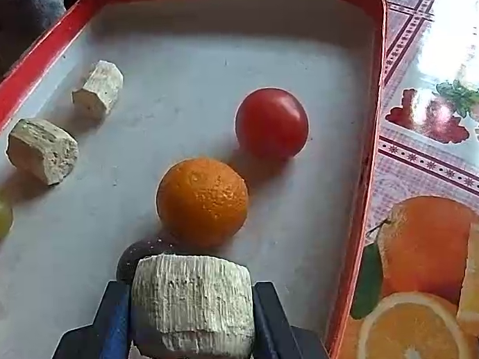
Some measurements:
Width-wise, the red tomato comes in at 3.1 cm.
